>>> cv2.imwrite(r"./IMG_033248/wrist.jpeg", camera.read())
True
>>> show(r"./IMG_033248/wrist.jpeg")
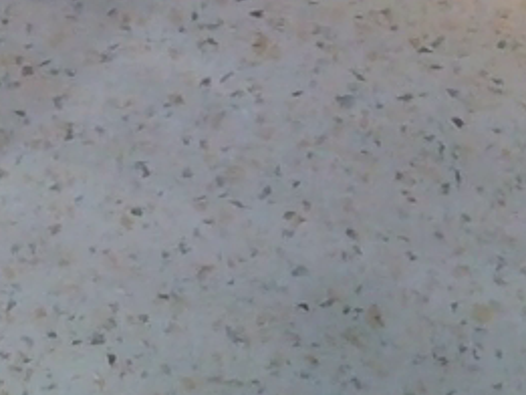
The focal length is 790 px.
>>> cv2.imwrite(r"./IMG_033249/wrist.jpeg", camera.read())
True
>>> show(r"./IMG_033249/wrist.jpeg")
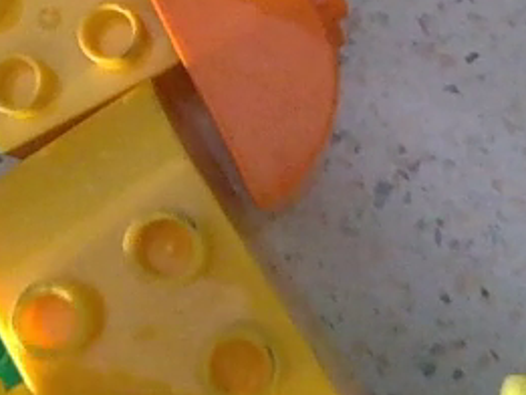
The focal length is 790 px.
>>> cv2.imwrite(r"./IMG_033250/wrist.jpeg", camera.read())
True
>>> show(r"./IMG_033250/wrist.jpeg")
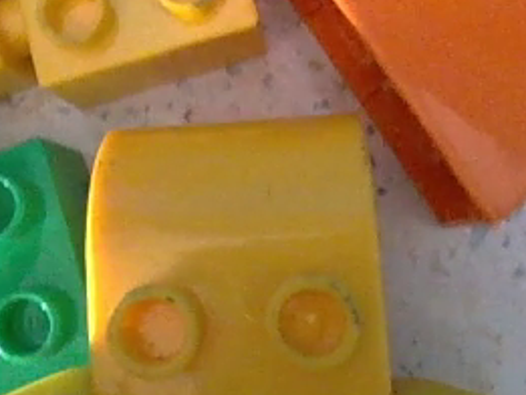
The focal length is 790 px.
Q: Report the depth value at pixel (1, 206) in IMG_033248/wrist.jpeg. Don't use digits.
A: One hundred ninety-eight millimetres.
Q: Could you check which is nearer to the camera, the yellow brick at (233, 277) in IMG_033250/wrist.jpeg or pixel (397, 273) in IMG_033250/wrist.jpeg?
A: The yellow brick at (233, 277) in IMG_033250/wrist.jpeg.
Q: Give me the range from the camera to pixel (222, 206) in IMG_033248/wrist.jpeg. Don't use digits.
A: One hundred ninety-four millimetres.
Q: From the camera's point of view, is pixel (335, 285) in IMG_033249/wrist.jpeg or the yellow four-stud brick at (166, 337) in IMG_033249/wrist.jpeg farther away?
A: Pixel (335, 285) in IMG_033249/wrist.jpeg.
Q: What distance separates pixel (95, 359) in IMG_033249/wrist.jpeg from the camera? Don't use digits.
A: Ninety-five millimetres.
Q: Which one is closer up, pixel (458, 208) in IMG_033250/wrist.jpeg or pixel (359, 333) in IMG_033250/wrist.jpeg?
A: Pixel (359, 333) in IMG_033250/wrist.jpeg.
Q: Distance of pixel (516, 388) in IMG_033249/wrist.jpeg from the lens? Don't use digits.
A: Ninety millimetres.
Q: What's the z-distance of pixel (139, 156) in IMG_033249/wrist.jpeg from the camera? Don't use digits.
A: Ninety-eight millimetres.
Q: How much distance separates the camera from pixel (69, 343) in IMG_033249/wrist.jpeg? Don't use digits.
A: Ninety-five millimetres.
